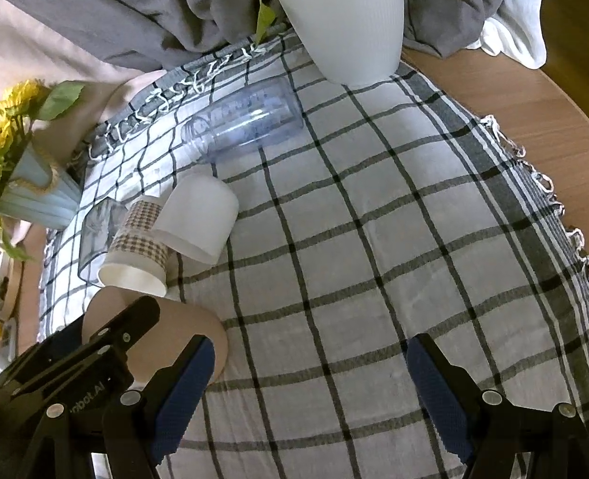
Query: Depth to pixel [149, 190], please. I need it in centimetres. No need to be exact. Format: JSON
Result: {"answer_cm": 35}
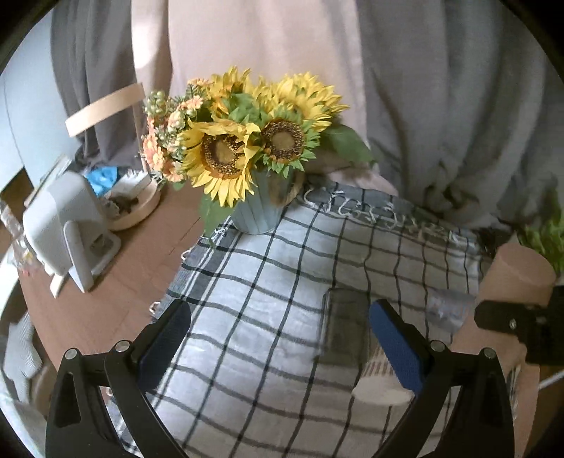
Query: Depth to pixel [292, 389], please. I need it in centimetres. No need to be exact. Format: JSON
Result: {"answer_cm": 22}
